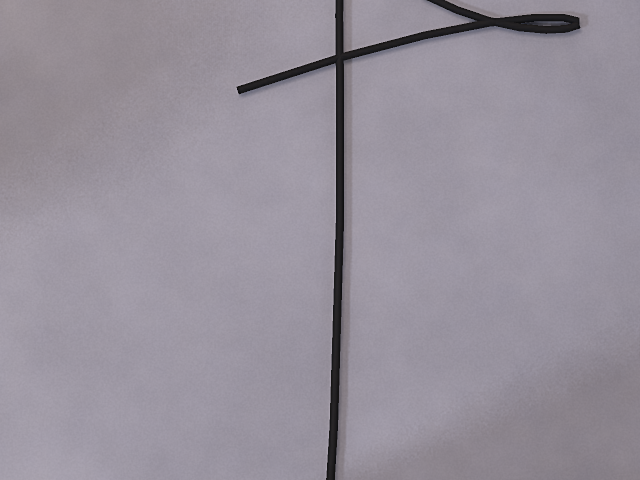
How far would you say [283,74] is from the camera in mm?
595

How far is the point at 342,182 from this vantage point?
585 millimetres

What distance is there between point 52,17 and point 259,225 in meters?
0.115

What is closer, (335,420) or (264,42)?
(335,420)

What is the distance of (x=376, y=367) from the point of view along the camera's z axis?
570 mm

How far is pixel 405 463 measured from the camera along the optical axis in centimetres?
56.2

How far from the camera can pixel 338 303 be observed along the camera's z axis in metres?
0.573

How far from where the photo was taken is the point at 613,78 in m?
0.603

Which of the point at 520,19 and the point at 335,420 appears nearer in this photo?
the point at 335,420

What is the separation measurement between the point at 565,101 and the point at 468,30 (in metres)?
0.046

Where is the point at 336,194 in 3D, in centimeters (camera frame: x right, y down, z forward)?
(0.6, -1.7, 58.4)

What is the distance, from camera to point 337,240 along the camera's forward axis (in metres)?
0.579

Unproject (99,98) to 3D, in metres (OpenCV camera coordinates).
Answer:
(-0.083, -0.054, 0.593)

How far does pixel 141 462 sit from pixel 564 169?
0.192 m

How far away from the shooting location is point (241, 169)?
0.588 metres

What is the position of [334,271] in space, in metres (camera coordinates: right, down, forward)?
(0.005, 0.012, 0.577)

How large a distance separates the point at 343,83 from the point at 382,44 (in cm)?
2.2

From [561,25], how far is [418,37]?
0.183 ft

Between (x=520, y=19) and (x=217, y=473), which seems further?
(x=520, y=19)

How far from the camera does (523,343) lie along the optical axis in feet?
1.886

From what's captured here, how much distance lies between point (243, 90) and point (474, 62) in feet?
0.294
